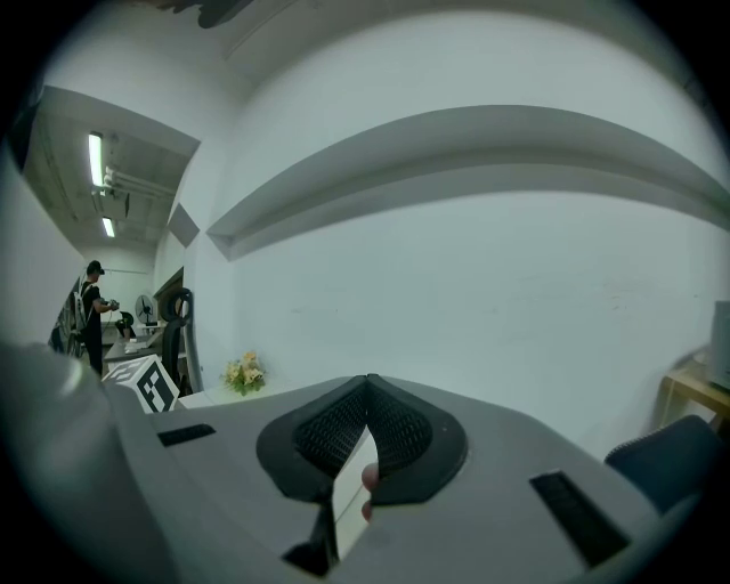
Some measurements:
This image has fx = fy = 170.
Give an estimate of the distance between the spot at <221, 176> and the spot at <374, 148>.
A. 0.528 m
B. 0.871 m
B
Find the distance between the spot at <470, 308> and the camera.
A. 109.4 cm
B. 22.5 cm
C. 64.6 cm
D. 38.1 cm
D
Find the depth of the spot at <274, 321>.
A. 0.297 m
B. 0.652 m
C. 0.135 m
B
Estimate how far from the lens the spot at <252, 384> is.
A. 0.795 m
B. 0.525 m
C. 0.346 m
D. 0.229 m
B
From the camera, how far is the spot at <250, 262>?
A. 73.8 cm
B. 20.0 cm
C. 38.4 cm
A
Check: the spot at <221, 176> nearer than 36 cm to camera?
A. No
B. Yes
A
